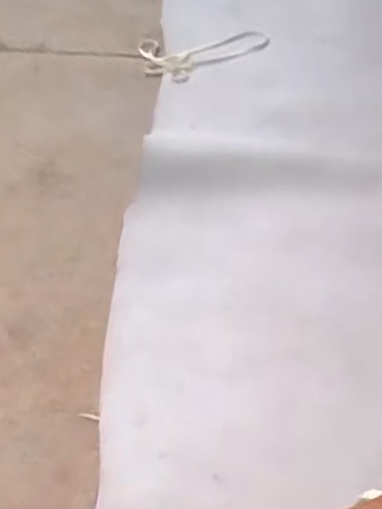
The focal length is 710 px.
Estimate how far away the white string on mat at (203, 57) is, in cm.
135.8
